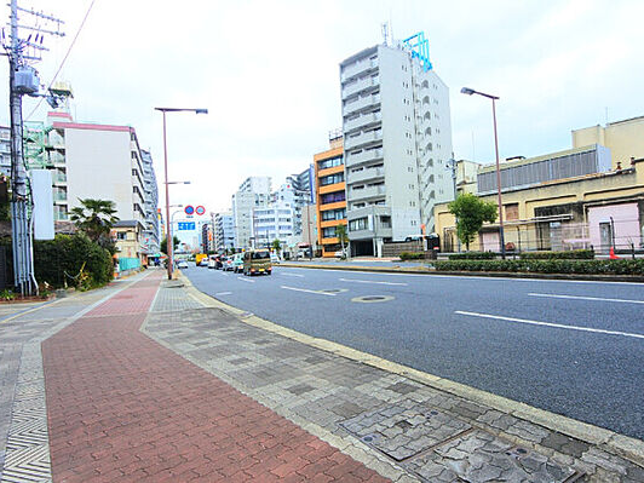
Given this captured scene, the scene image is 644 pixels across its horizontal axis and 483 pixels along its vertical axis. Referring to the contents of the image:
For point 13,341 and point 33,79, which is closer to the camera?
point 13,341

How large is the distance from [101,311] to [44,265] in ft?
34.2

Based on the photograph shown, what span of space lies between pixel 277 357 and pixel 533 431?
11.7 feet

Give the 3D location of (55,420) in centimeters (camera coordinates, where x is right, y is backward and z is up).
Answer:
(-268, -386, -180)

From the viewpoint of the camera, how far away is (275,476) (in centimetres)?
267

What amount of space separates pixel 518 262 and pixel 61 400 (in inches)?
665

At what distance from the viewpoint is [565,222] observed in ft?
108

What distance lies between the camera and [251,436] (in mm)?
3279

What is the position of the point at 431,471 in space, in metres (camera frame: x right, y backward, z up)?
(0.76, -2.61, -1.60)

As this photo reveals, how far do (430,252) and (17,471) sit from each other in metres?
35.9

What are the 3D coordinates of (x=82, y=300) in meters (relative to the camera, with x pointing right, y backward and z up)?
(-10.18, -16.33, -2.53)

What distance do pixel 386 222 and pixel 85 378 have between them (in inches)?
2086

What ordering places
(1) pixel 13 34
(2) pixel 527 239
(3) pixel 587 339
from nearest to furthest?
(3) pixel 587 339
(1) pixel 13 34
(2) pixel 527 239

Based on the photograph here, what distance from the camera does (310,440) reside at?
315 cm

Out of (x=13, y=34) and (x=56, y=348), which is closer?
(x=56, y=348)

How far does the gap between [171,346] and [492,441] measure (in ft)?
18.2

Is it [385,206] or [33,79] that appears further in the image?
[385,206]

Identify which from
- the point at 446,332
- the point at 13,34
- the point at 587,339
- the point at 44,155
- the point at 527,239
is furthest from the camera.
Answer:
the point at 44,155

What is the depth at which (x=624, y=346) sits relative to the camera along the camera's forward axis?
516 centimetres

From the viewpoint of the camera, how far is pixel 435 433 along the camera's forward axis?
3113 mm

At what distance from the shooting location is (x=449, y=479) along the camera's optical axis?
2.51 meters

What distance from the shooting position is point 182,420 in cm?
367

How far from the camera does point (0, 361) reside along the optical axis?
6275mm
